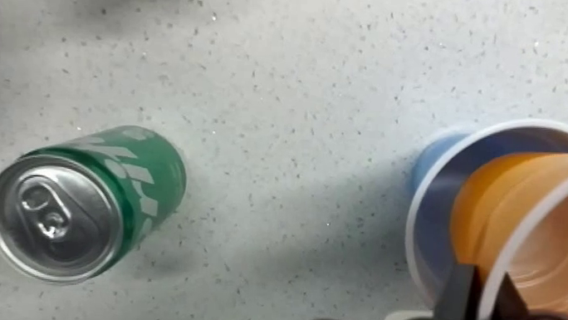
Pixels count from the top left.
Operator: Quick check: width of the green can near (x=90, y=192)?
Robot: About 5.1 cm.
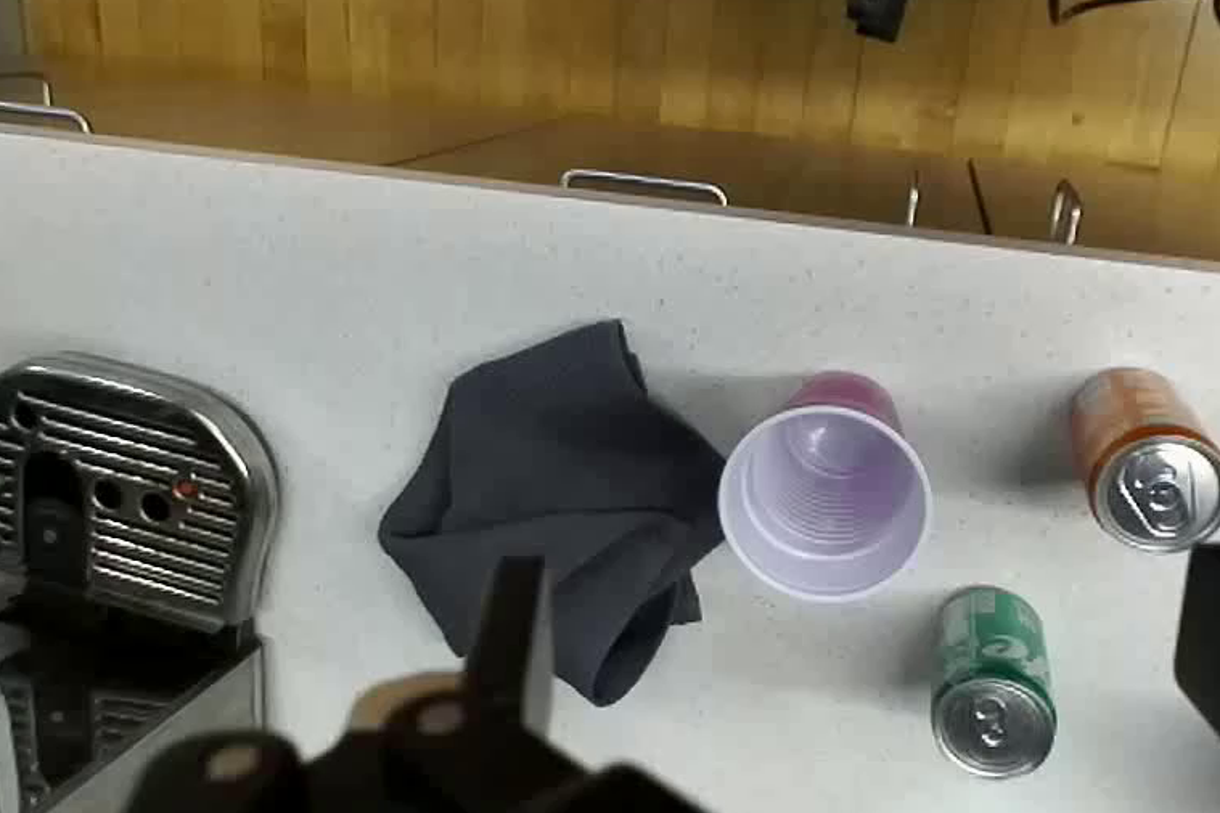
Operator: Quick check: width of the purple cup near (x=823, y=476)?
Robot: About 9.5 cm.
